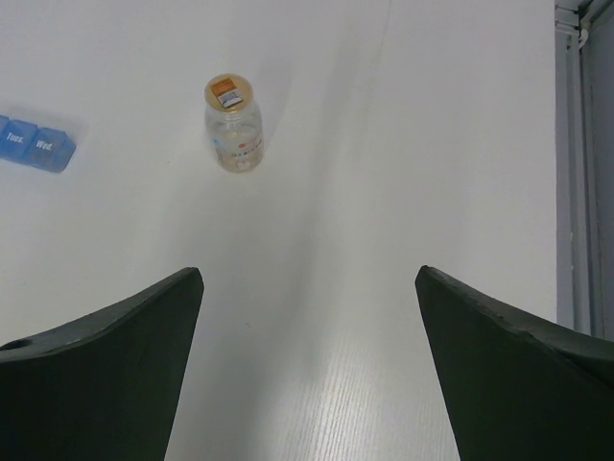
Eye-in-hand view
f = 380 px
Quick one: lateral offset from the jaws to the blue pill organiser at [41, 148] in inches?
left: 10.0
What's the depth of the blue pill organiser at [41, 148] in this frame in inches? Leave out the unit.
13.8
